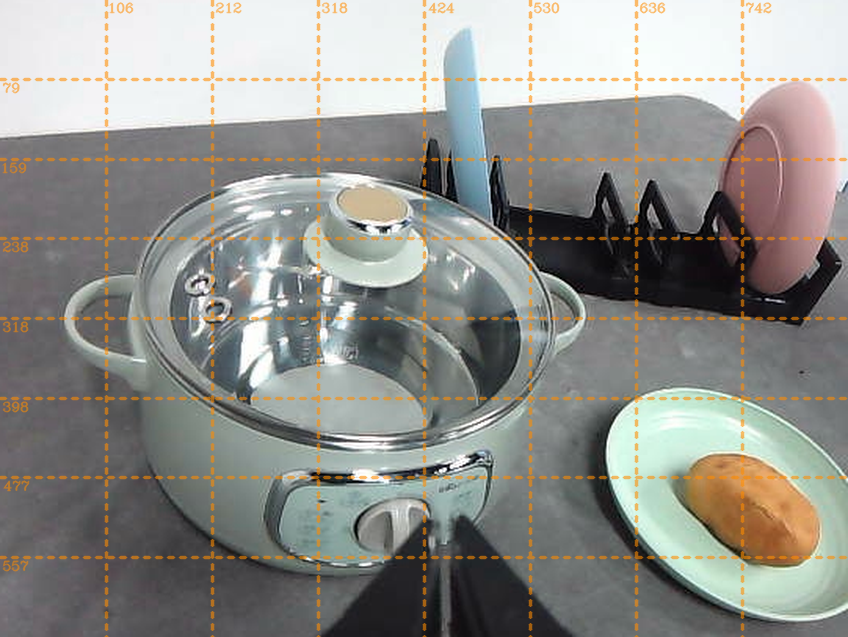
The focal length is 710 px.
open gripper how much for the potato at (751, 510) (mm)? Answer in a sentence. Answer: The physical width of the potato at (751, 510) comes out to 64 millimetres.
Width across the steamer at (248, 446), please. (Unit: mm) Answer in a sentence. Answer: In reality, the steamer at (248, 446) is 272 millimetres wide.
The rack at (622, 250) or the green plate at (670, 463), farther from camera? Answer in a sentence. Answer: Between the rack at (622, 250) and the green plate at (670, 463), the one lying at greater depth is the rack.
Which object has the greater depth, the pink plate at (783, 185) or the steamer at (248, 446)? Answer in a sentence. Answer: Of the two, the pink plate at (783, 185) and the steamer at (248, 446), the farther is the pink plate.
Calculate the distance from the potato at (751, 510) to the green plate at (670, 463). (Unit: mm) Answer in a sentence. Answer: In the real scene, the potato at (751, 510) and the green plate at (670, 463) are separated by 90 millimetres, point to point.
